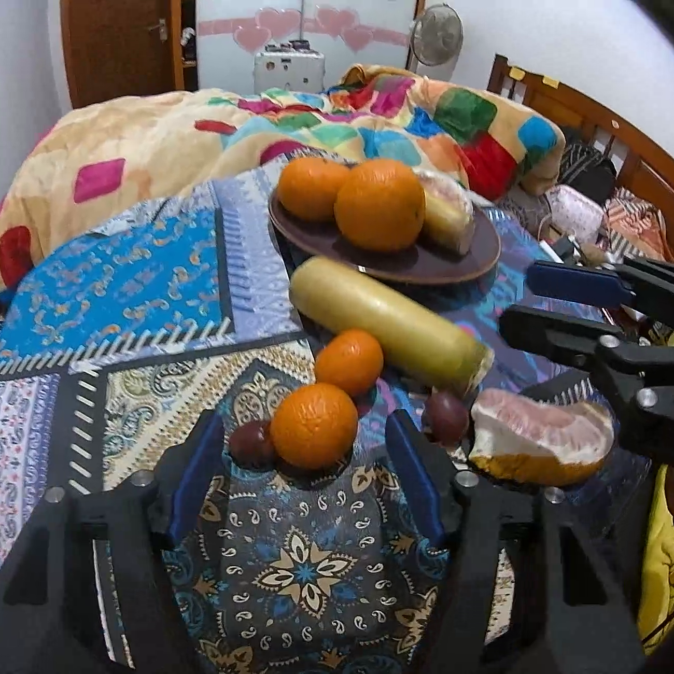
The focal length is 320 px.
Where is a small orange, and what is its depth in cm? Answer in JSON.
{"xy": [314, 422], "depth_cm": 11.5}
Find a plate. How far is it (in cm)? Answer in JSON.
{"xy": [424, 263], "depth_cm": 21.8}
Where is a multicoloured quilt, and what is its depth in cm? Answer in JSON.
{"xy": [107, 157], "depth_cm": 39.8}
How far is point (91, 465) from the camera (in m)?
0.12
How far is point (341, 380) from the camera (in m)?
0.14
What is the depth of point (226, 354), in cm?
17.0
